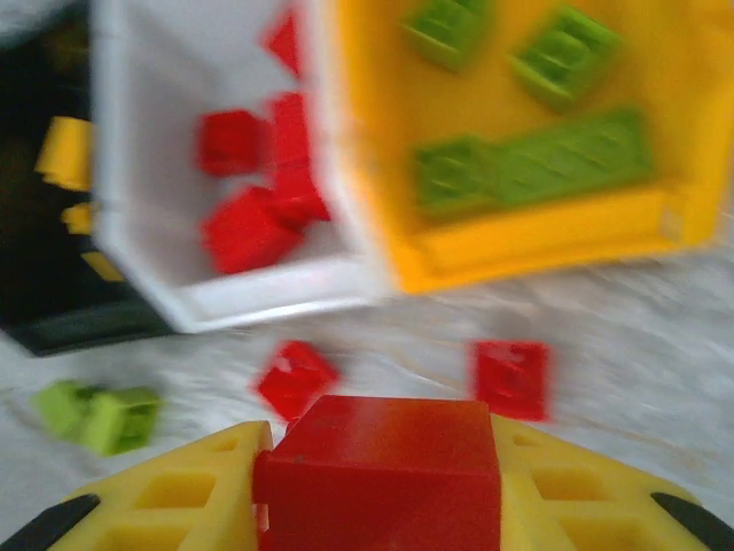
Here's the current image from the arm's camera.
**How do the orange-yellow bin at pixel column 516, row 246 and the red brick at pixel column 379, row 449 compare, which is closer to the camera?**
the red brick

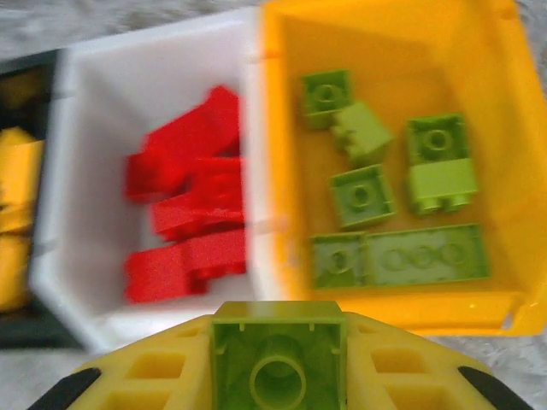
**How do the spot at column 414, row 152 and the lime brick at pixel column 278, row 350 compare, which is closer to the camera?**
the lime brick at pixel column 278, row 350

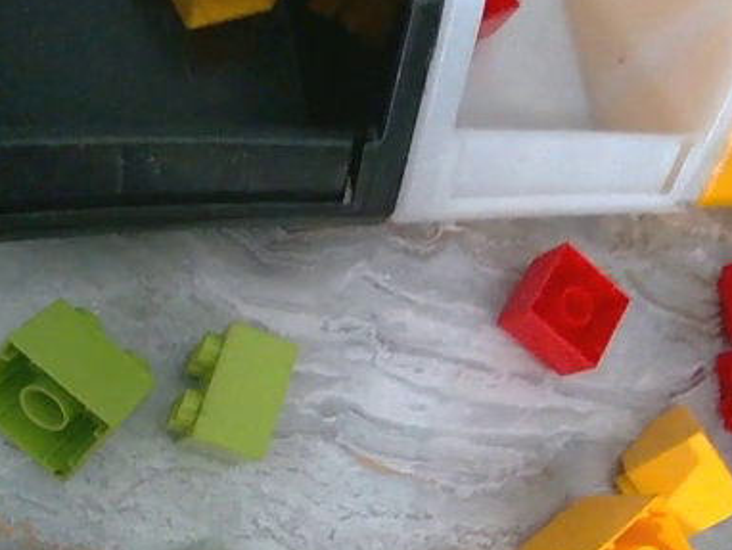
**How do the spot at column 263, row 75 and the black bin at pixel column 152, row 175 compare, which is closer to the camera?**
the black bin at pixel column 152, row 175

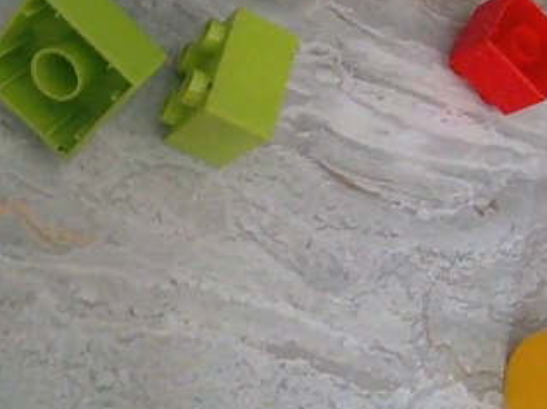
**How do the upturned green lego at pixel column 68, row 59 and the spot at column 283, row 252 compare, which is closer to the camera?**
the upturned green lego at pixel column 68, row 59

